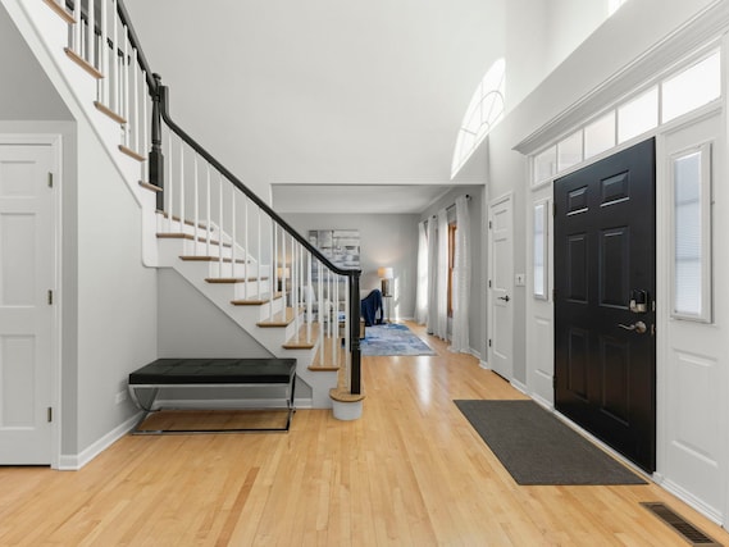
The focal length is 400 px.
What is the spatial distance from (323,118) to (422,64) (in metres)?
1.32

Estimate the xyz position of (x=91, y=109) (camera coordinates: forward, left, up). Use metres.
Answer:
(2.42, 1.70, 1.02)

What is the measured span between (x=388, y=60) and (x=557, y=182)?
103 inches

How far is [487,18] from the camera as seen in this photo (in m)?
4.58

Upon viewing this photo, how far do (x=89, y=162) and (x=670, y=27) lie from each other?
135 inches

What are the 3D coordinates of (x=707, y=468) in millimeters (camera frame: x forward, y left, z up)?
(2038, -1674, -952)

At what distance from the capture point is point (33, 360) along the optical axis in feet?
7.59

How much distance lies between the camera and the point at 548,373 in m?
3.61

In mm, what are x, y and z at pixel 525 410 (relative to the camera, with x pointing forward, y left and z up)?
(3506, -1378, -1176)

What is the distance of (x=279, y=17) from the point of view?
462cm

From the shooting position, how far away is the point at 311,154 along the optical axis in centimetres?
489

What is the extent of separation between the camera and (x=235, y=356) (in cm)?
334

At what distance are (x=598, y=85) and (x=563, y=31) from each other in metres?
1.69

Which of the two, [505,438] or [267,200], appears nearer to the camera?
[505,438]

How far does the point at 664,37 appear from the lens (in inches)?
87.2

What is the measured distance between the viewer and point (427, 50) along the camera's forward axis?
15.5ft

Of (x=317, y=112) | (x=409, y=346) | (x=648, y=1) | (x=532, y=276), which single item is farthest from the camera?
(x=409, y=346)

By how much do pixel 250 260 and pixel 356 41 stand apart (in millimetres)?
2855

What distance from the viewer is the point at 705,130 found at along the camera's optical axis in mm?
2055

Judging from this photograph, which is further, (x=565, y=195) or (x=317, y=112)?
(x=317, y=112)

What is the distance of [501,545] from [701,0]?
273 cm

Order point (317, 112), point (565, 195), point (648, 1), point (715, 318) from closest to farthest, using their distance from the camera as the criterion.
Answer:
1. point (715, 318)
2. point (648, 1)
3. point (565, 195)
4. point (317, 112)

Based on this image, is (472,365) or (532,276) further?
(472,365)
